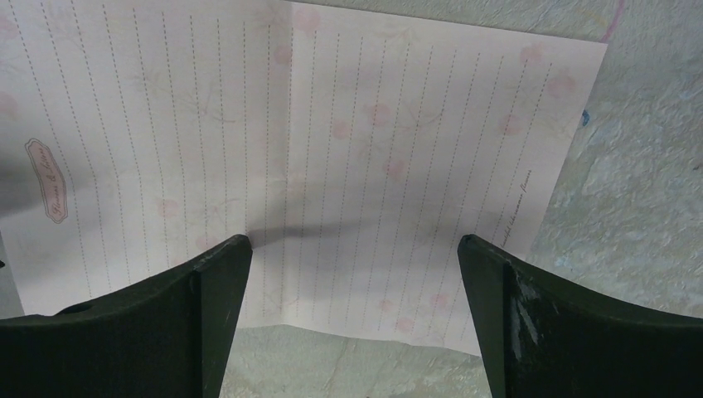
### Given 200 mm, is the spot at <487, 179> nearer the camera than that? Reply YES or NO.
YES

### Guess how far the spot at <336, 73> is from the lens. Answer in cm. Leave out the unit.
12.9

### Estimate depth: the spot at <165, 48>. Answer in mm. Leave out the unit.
129

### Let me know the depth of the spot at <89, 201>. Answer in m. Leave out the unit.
0.157

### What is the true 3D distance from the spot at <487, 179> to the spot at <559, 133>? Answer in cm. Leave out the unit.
3.0

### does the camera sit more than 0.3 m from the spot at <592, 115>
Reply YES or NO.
NO

